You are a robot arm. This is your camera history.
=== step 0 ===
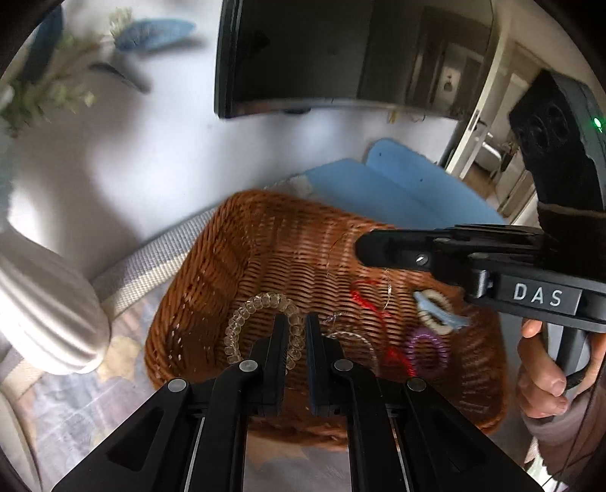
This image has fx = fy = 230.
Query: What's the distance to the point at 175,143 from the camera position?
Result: roughly 0.186 meters
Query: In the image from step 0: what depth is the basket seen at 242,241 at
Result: roughly 0.220 meters
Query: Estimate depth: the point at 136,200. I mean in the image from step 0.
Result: roughly 0.192 meters
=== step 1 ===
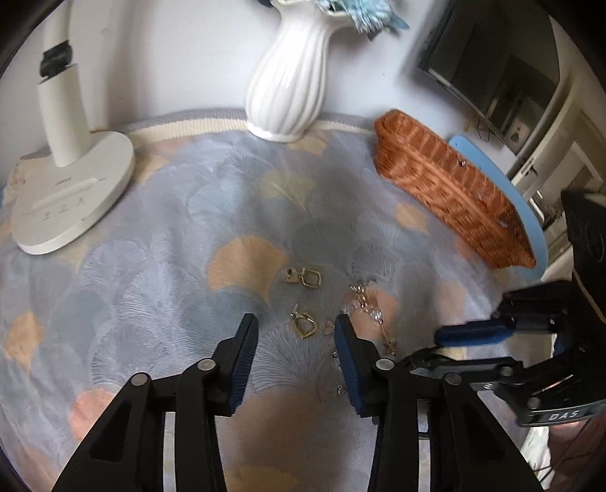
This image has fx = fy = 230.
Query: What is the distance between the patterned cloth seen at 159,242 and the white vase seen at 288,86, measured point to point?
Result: roughly 0.186 meters
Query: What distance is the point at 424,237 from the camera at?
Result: roughly 0.232 meters
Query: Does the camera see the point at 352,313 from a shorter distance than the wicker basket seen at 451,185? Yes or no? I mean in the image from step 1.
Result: yes
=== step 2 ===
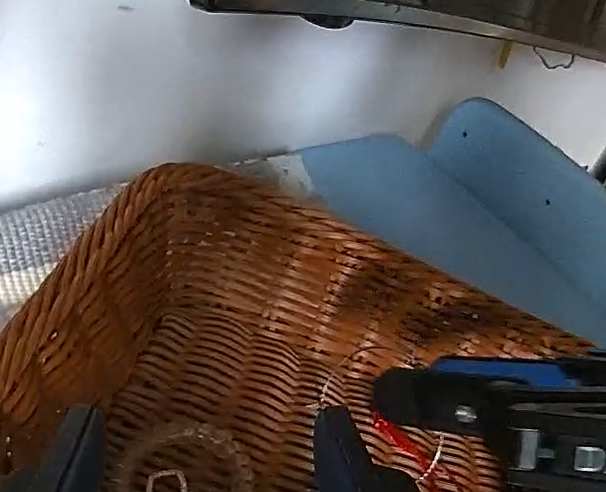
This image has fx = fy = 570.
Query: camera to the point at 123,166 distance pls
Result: roughly 0.318 meters
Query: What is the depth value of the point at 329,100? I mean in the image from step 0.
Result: roughly 0.151 meters
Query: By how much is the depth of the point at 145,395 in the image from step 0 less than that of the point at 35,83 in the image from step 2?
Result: 0.101 meters
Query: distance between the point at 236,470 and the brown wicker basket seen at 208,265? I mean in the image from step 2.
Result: roughly 0.099 meters
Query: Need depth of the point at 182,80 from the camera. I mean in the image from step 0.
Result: roughly 0.144 meters
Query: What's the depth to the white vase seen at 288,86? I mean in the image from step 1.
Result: roughly 0.186 meters
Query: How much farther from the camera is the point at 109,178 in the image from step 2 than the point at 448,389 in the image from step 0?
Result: 0.150 meters
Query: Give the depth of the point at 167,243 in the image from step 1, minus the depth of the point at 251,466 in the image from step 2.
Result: -0.050 meters
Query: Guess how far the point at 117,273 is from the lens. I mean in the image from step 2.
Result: roughly 0.200 meters
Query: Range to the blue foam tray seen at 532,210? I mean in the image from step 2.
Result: roughly 0.465 meters
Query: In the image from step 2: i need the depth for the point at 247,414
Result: roughly 0.221 meters
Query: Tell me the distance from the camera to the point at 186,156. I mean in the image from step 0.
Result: roughly 0.206 meters
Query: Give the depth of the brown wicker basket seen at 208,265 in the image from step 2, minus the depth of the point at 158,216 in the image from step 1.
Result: 0.103 meters
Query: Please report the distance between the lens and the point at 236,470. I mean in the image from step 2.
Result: roughly 0.192 meters
